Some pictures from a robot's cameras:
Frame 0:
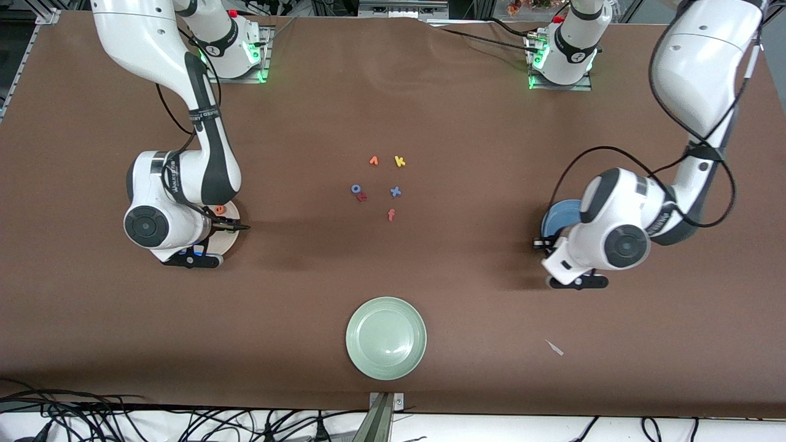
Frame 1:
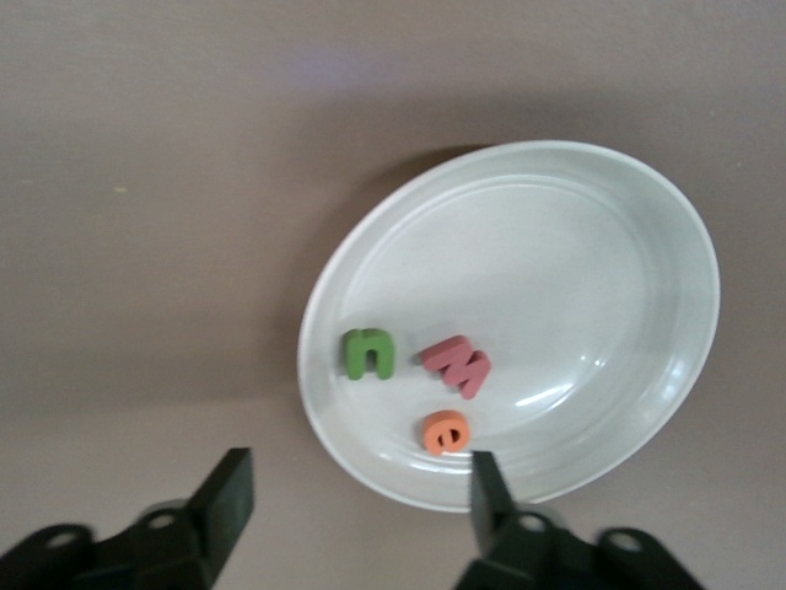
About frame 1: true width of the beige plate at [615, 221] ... 19.4 cm
